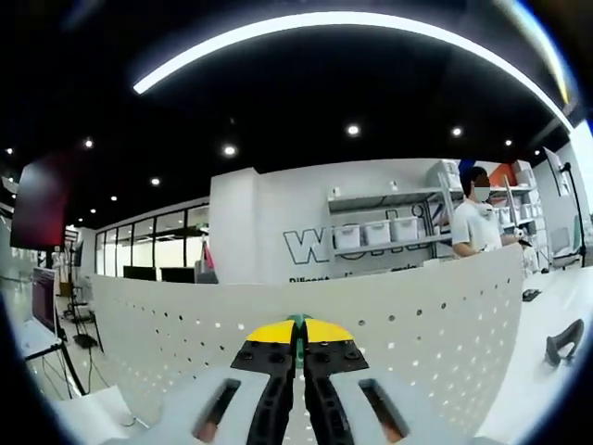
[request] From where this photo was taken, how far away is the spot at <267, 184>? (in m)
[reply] That's 2.910 m.
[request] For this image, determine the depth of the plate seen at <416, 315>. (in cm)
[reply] Roughly 13.3 cm from the viewpoint.
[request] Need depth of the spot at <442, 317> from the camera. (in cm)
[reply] The spot at <442, 317> sits about 12.7 cm away.
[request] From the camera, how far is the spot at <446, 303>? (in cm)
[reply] Close to 12.9 cm.
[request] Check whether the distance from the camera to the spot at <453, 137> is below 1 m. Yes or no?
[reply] no
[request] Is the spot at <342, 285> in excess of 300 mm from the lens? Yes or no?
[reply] no
